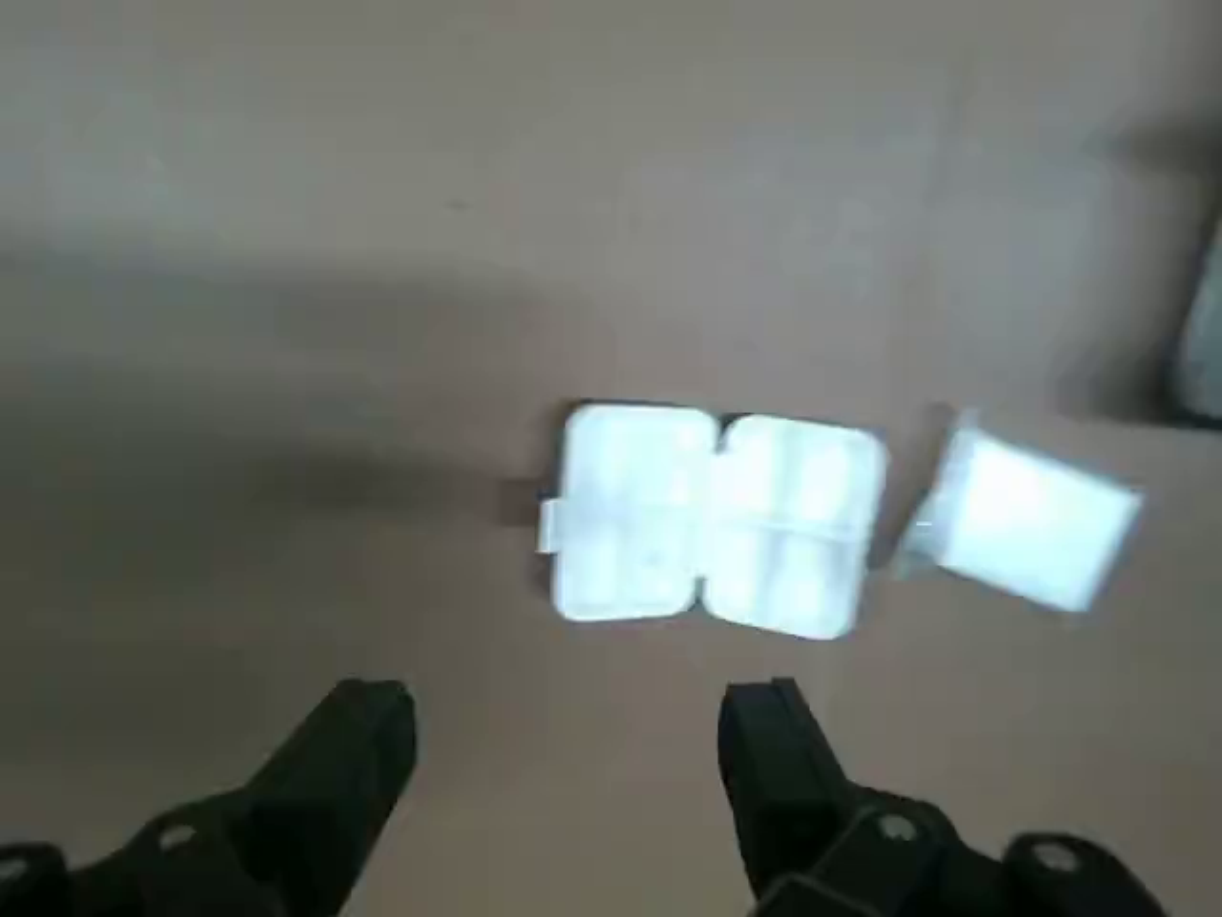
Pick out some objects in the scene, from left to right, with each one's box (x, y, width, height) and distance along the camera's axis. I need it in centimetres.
1. open white plastic case: [540, 403, 346, 237], 38.5 cm
2. white plastic packet: [897, 415, 245, 198], 38.1 cm

